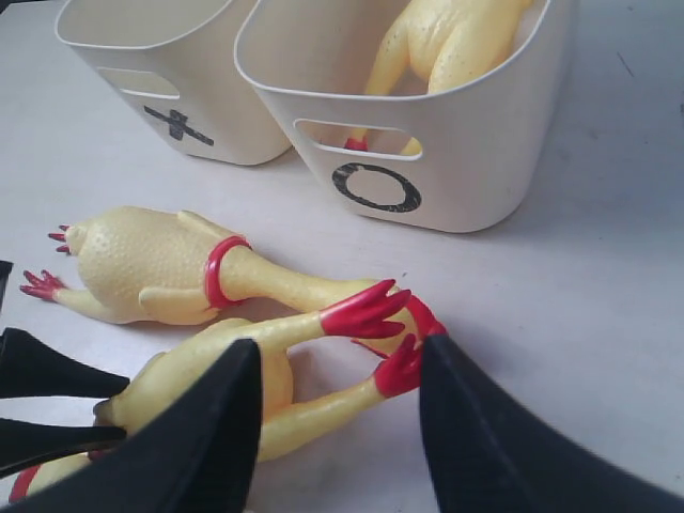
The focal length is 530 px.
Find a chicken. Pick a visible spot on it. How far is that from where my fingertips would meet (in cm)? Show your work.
Where the fingertips would meet: pixel (337, 374), depth: about 12.0 cm
Chicken: pixel (165, 267), depth: about 36.1 cm
Ahead = object depth - fingertip depth = 36.1 - 12.0 = 24.1 cm
Right of the fingertips: about -11.9 cm
Down from the fingertips: about -0.9 cm
Distance = sqrt(ahead^2 + right^2 + down^2) = sqrt(24.1^2 + (-11.9)^2 + (-0.9)^2) = 26.9 cm
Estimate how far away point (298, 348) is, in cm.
36.2
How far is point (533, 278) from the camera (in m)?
0.335
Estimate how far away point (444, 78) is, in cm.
34.6
